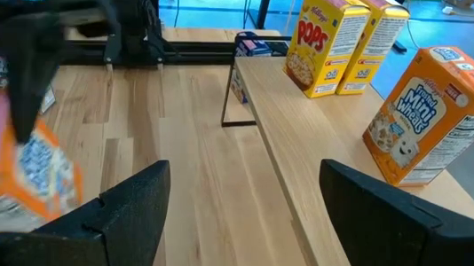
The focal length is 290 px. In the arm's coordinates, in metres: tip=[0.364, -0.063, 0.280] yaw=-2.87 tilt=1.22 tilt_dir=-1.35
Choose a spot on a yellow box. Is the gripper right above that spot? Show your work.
Yellow box: at (390, 14)
Going straight down, the gripper lands: below the picture
Error right in the picture ≈ 0.182 m
Error up in the picture ≈ 0.250 m
Picture right, in the arm's axes = (cos(yaw), sin(yaw)) = (cos(-2.87), sin(-2.87)) = (-0.963, -0.268)
Picture up, in the arm's axes = (-sin(yaw), cos(yaw)) = (0.268, -0.963)
Move = error right · picture right + error up · picture up = 0.182 · (-0.963, -0.268) + 0.250 · (0.268, -0.963) = (-0.108, -0.290) m
Target = tip + move = (0.364, -0.063) + (-0.108, -0.290) = (0.256, -0.353) m
Distance to move = √((-0.108)² + (-0.290)²) = 0.309 m
Lined up (within 0.02 m)? 0.309 ≥ 0.02, so no
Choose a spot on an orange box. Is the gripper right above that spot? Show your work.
Orange box: at (7, 183)
Going straight down, the gripper lands: below the picture
Error right in the picture ≈ -0.126 m
Error up in the picture ≈ 0.031 m
Picture right, in the arm's axes = (cos(yaw), sin(yaw)) = (cos(-2.87), sin(-2.87)) = (-0.963, -0.268)
Picture up, in the arm's axes = (-sin(yaw), cos(yaw)) = (0.268, -0.963)
Move = error right · picture right + error up · picture up = -0.126 · (-0.963, -0.268) + 0.031 · (0.268, -0.963) = (0.130, 0.004) m
Target = tip + move = (0.364, -0.063) + (0.130, 0.004) = (0.494, -0.059) m
Distance to move = √(0.130² + 0.004²) = 0.130 m
Lined up (within 0.02 m)? 0.130 ≥ 0.02, so no
